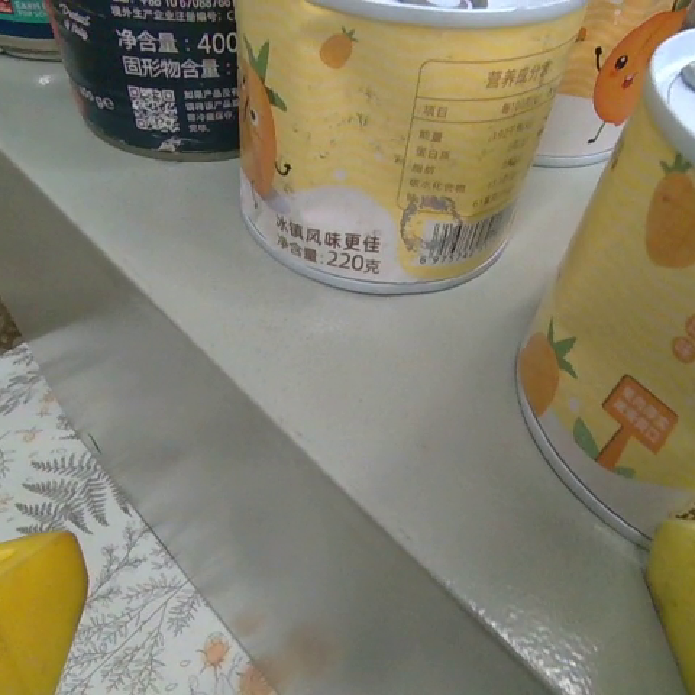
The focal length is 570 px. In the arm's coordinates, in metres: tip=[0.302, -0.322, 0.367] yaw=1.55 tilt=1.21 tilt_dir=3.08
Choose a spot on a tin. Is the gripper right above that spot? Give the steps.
Tin: at (666, 354)
Where the gripper would land: (361, 577)
Gap right in the image ~ 0.040 m
Gap up in the image ~ 0.015 m
Image right, in the arm's axes = (cos(yaw), sin(yaw)) = (cos(1.55), sin(1.55)) = (0.021, 1.000)
Image up, in the arm's axes = (-sin(yaw), cos(yaw)) = (-1.000, 0.021)
Move = gap right * image right + gap up * image up = 0.040 * (0.021, 1.000) + 0.015 * (-1.000, 0.021) = (-0.014, 0.040) m
New position = tip + move = (0.302, -0.322) + (-0.014, 0.040) = (0.288, -0.282) m
Length of the move = sqrt((-0.014)**2 + 0.040**2) = 0.042 m
Lined up (within 0.02 m)? 0.042 >= 0.02, so no
